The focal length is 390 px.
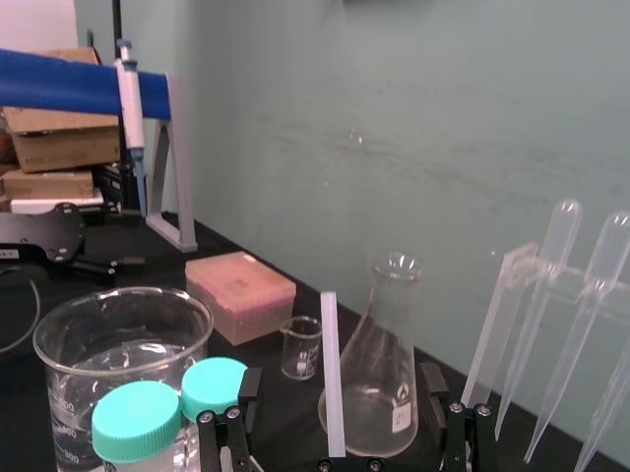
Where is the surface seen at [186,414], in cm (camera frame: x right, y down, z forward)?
(-6.1, 8.0, 17.8)

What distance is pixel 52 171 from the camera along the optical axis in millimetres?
1613

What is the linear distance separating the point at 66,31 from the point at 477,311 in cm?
264.2

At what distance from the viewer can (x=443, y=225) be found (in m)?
0.71

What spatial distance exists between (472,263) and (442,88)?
30.8 cm

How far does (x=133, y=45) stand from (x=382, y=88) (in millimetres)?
1351

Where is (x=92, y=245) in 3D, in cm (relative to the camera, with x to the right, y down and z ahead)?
(-37.4, 0.5, 63.5)

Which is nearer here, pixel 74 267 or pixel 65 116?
pixel 74 267

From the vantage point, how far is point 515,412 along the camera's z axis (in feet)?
1.23

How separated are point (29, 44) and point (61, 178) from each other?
3.711 feet

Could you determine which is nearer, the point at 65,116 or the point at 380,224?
the point at 380,224

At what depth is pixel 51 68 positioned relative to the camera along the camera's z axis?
49.3 centimetres

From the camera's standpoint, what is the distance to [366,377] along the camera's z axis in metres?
0.30

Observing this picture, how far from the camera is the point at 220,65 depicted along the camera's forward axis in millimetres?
1159

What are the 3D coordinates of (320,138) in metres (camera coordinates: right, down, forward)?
(0.003, -0.242, 0.901)

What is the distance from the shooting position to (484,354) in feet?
0.75

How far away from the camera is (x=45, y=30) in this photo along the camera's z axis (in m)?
2.13

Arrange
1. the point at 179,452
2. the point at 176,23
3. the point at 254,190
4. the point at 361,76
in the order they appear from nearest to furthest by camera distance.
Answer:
the point at 179,452
the point at 361,76
the point at 254,190
the point at 176,23

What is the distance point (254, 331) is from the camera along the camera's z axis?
433 mm

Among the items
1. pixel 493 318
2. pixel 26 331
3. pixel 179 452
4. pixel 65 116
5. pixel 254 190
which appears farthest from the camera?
pixel 65 116

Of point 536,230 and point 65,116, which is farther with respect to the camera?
point 65,116

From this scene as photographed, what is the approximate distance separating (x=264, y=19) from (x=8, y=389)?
959mm

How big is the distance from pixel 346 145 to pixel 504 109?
1.098 feet
